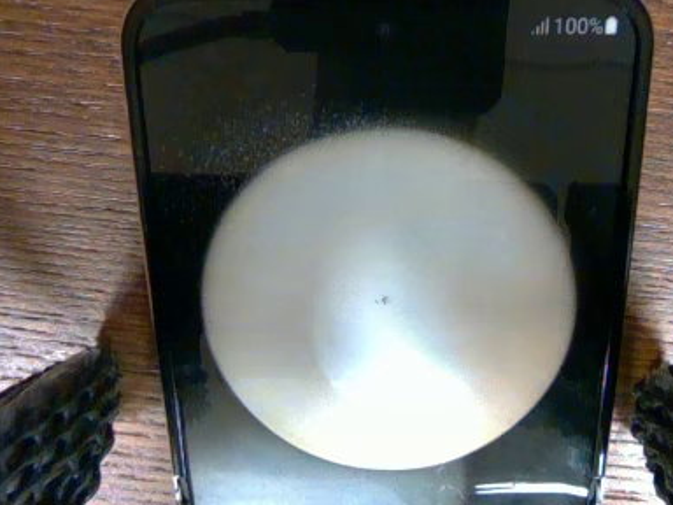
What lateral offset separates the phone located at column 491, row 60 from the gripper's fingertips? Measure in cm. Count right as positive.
1.4

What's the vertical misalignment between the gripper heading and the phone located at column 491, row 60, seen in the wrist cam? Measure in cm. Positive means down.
-5.4

